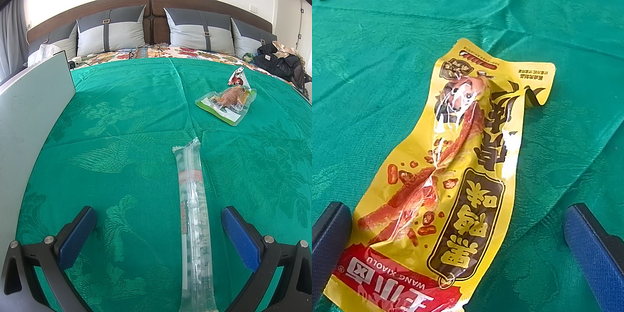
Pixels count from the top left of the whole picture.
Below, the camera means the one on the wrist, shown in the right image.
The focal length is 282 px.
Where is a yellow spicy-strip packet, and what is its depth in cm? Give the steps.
Location: (444, 192)
Edge pixels: (385, 159), (508, 225)
Span in pixels = sqrt((508 - 385)^2 + (225 - 159)^2) = 140 px
Real span ≈ 5.8 cm
Distance = focal length * real span / span in pixels = 282 * 5.8 / 140 = 11.7 cm
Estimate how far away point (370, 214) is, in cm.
10.8
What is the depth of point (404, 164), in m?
0.12
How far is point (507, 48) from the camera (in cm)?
18.4
